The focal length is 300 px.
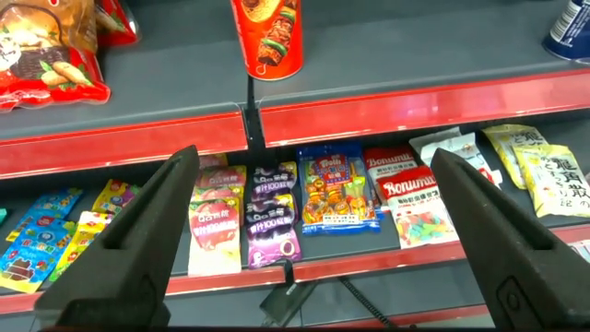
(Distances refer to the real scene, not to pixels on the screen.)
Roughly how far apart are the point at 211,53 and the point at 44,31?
0.170 metres

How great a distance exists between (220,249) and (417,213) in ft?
1.389

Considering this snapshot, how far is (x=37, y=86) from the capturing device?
0.329 meters

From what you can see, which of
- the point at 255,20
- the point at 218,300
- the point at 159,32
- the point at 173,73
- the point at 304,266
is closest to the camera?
the point at 255,20

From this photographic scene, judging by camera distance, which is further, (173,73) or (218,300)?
(218,300)

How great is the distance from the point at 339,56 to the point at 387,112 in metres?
0.090

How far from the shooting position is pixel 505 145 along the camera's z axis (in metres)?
0.744

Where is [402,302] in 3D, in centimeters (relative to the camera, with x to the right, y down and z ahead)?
(33.8, 40.7, 94.1)

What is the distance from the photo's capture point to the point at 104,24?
15.88 inches

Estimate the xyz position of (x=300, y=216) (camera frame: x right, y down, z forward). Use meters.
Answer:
(0.013, 0.097, 0.673)

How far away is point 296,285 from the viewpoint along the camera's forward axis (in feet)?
3.092

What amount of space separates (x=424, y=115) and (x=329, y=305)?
2.621 feet

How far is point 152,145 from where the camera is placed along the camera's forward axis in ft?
1.021

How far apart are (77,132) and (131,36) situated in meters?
0.178

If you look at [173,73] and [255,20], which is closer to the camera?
[255,20]

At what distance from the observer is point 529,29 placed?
0.346 metres

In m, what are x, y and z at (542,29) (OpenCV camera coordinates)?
(0.285, -0.166, 0.343)

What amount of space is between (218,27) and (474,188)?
1.353 feet

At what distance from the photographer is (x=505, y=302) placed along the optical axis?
8.2cm

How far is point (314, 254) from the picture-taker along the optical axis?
623mm

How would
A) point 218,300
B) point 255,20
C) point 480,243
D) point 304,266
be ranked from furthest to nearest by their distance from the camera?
point 218,300 → point 304,266 → point 255,20 → point 480,243

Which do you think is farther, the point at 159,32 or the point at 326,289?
the point at 326,289

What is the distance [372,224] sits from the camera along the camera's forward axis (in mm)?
632
